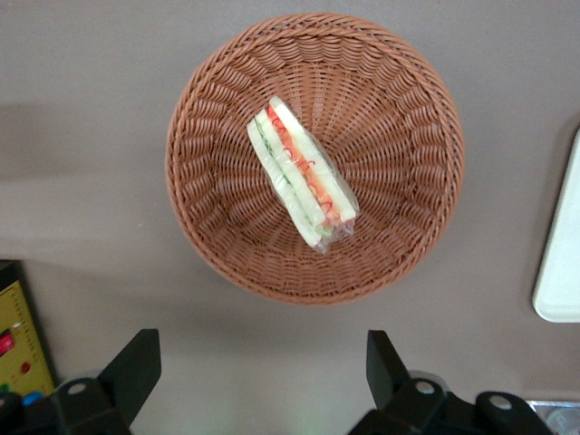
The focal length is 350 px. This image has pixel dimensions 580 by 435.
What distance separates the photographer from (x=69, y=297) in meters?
0.479

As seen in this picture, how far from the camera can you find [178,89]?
0.373 m

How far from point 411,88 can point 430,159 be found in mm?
74

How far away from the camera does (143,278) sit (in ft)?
1.518

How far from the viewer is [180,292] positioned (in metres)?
0.468

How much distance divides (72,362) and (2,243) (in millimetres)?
201

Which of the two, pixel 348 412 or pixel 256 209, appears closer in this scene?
pixel 256 209

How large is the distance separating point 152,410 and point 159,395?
0.035 metres

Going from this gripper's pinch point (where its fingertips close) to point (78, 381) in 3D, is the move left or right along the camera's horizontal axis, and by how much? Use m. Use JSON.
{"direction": "left", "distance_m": 0.054}

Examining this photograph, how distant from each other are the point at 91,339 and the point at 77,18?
411 millimetres

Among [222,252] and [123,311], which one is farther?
[123,311]

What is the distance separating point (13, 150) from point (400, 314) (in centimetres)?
51.4

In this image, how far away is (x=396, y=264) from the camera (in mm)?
385

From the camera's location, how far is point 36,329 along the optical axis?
50.2 cm

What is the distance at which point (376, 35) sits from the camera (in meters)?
0.296

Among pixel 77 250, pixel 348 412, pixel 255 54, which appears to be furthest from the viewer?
pixel 348 412

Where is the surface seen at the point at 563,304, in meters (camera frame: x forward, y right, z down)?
(0.448, 0.347, 0.105)

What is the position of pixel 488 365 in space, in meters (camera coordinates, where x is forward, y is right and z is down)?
(0.493, 0.276, 0.203)

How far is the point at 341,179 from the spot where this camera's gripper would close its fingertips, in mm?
188

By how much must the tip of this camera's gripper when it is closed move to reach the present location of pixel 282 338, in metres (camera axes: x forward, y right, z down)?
(0.327, -0.002, 0.110)

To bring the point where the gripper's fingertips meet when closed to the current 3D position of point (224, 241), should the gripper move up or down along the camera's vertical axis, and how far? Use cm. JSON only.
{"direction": "up", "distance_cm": 3.0}

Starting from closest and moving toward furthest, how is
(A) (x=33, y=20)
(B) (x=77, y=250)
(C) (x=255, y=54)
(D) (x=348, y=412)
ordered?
(C) (x=255, y=54), (A) (x=33, y=20), (B) (x=77, y=250), (D) (x=348, y=412)

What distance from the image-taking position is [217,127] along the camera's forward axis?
37.3cm

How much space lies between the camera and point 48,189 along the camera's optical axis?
0.421 m

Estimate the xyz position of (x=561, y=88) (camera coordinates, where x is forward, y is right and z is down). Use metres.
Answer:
(0.357, 0.274, -0.136)

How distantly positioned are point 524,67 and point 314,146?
0.234 metres
